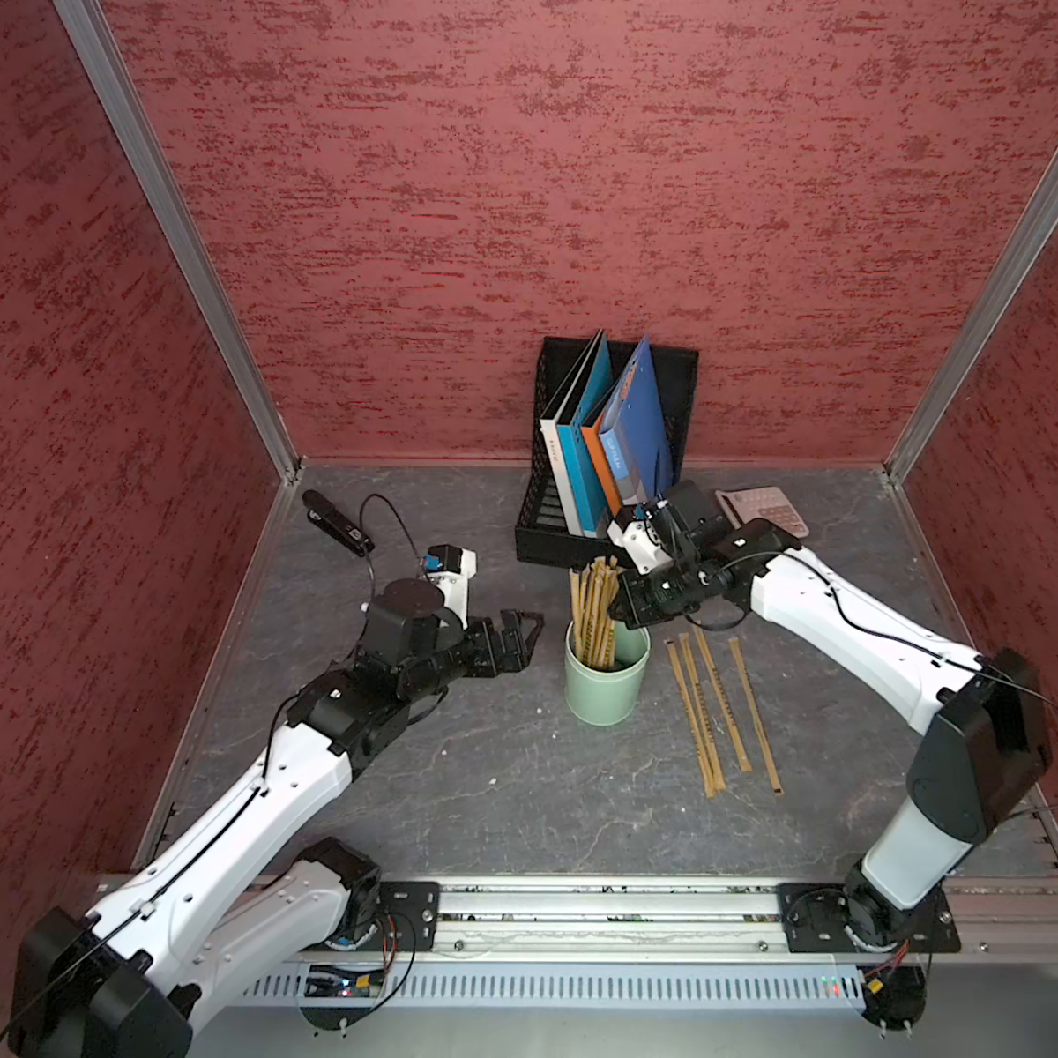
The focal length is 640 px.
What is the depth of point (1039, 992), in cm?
72.6
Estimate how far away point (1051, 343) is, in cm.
88.8
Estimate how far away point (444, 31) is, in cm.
72.8
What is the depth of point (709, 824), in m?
0.826
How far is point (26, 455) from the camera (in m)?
0.662
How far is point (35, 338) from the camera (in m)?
0.676
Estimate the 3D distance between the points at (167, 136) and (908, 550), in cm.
129.0
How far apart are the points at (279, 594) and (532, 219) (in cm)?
70.3
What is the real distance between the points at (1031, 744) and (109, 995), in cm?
63.4
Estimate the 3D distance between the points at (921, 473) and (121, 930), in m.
1.292
